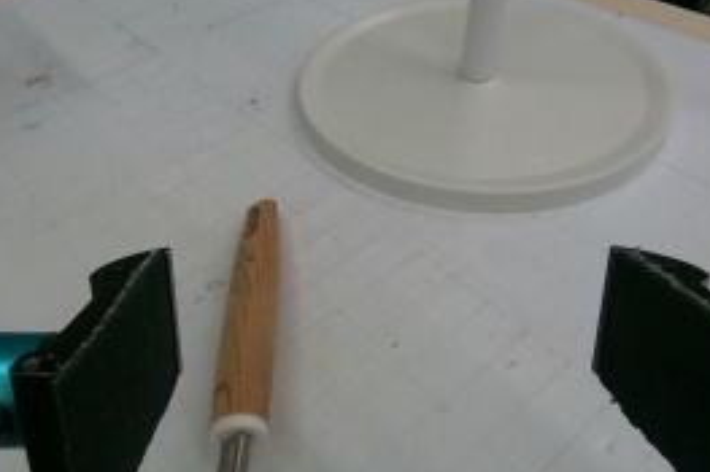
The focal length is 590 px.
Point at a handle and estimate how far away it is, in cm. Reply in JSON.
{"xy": [241, 408], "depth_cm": 18.6}
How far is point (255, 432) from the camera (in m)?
0.185
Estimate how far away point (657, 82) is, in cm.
31.5
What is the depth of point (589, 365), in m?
0.213
